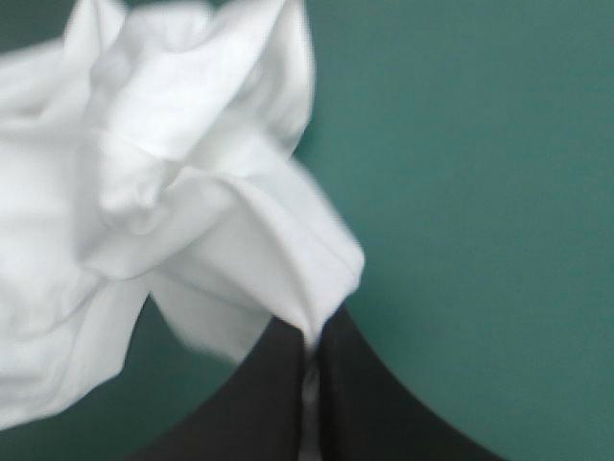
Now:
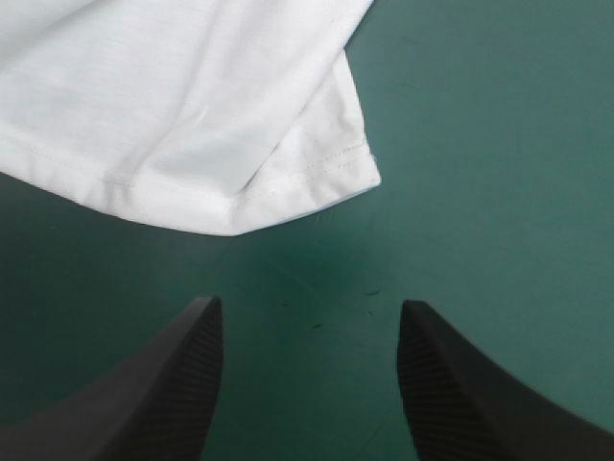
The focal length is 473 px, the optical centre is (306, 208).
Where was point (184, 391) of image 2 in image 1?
on the gripper
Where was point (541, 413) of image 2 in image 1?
on the gripper
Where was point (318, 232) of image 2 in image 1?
out of view
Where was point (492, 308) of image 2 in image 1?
out of view
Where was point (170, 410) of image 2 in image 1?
on the gripper
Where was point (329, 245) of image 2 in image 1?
out of view
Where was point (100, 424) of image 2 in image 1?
on the gripper
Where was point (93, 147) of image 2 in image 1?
out of view
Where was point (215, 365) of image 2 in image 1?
on the gripper
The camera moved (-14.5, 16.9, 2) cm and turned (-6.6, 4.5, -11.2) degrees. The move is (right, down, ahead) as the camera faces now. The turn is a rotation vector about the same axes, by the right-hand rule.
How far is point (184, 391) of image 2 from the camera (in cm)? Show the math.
Match in image 1: it moves with the camera, so can't triangulate
Depth ≈ 9.1 cm
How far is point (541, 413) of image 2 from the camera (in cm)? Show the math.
Match in image 1: it moves with the camera, so can't triangulate
Depth ≈ 7.3 cm
